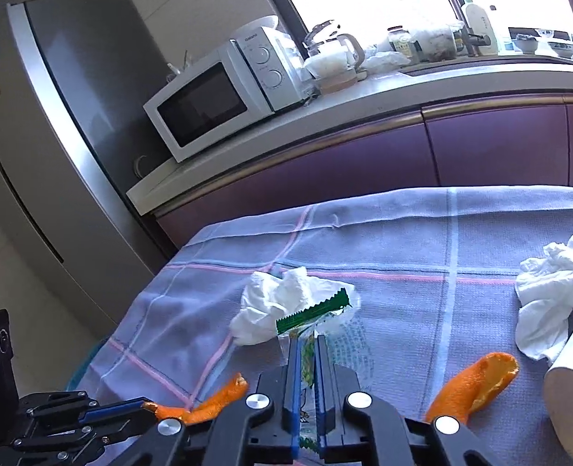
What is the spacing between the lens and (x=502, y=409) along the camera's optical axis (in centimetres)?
8.8

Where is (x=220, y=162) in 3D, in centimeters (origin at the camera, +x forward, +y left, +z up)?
(61.0, 14.7, 16.0)

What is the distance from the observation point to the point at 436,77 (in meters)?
0.427

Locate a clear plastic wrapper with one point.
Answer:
[348, 346]

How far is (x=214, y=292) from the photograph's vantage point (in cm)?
29.7

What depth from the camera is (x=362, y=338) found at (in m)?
0.171

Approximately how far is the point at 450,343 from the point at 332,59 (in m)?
0.777

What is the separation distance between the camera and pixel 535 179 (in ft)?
1.366

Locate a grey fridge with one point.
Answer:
[63, 134]

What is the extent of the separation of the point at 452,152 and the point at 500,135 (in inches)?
4.37

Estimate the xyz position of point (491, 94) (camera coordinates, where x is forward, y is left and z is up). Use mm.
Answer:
(378, -368, 281)

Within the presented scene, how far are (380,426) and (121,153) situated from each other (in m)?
0.916

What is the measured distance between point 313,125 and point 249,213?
0.260m

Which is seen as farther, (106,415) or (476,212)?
(476,212)

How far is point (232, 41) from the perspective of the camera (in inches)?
23.75

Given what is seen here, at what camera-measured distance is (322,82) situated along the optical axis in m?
0.741

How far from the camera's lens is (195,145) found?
81.9cm

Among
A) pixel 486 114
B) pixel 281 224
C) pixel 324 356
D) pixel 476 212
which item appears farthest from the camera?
pixel 486 114

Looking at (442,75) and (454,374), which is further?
(442,75)
